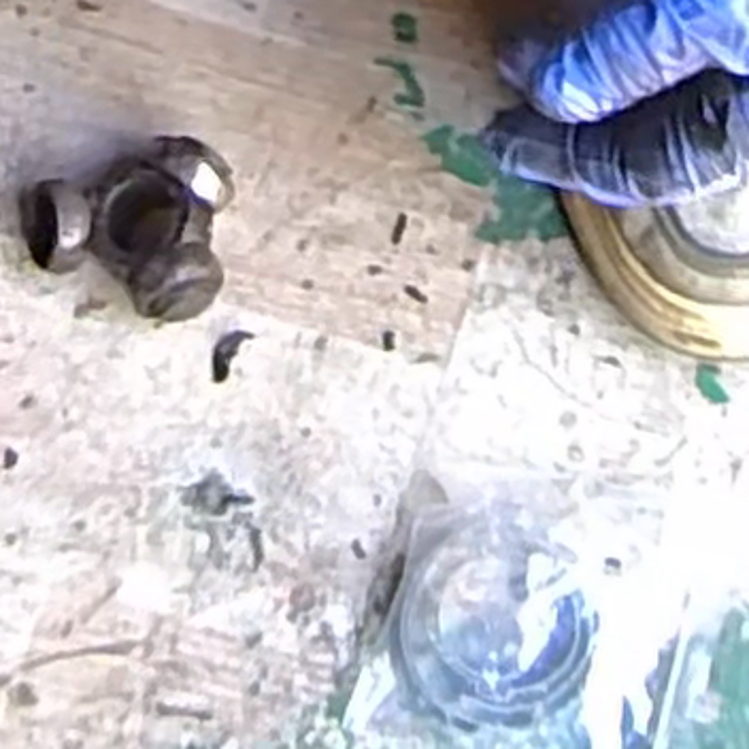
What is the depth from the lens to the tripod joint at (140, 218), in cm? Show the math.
Edges: (20, 199), (232, 199)
True size across the view: about 7.1 cm
Size in the image = 232 - 20 = 212 px
Focal length: about 1460 px
Depth = focal length * true size / size in the image = 1460 * 7.1 / 212 = 48.9 cm
